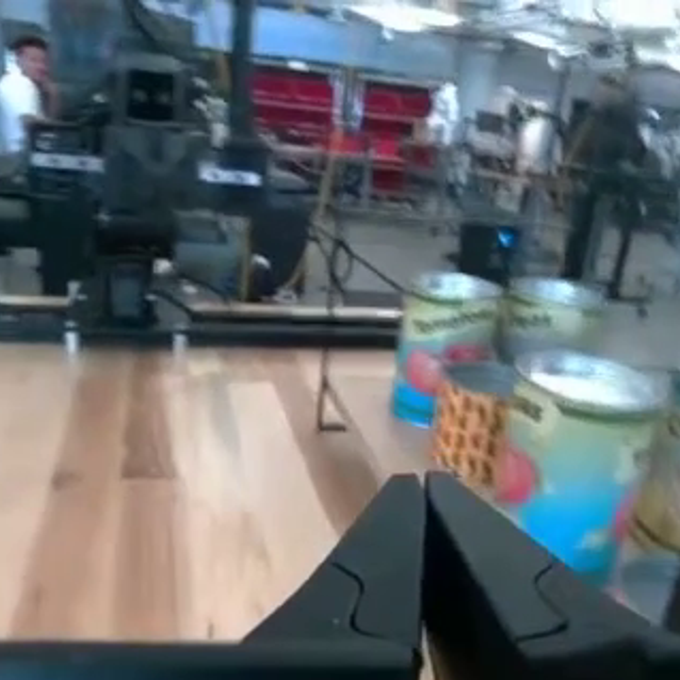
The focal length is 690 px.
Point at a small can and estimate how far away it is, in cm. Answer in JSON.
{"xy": [450, 322], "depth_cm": 47.4}
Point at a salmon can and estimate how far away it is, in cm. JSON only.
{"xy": [553, 308], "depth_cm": 48.7}
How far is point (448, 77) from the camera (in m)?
4.627
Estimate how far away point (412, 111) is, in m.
4.625
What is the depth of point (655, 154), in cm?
448.2
